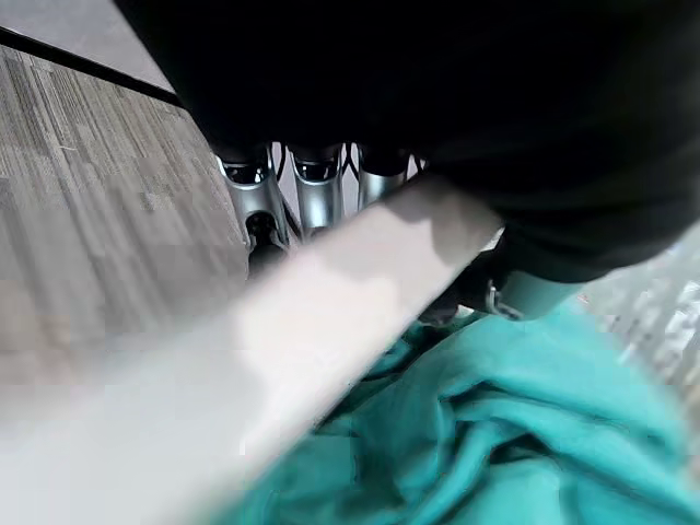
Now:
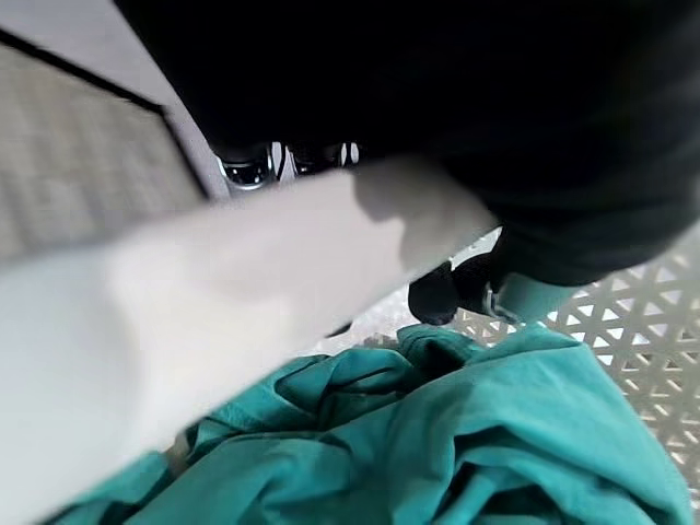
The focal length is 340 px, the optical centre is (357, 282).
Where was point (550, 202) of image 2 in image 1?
on the gripper
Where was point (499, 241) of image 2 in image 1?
on the gripper
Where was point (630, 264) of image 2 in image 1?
on the gripper
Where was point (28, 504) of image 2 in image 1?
on the gripper
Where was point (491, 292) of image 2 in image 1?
on the gripper
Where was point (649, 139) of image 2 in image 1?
on the gripper
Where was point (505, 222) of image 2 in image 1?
on the gripper
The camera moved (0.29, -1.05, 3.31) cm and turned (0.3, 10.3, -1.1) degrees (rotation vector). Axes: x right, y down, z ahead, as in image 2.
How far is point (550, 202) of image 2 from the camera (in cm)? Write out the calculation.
In image 1: it moves with the camera, so can't triangulate
Estimated depth ≈ 6.2 cm
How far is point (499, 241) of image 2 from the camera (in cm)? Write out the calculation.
In image 1: it moves with the camera, so can't triangulate
Estimated depth ≈ 8.6 cm
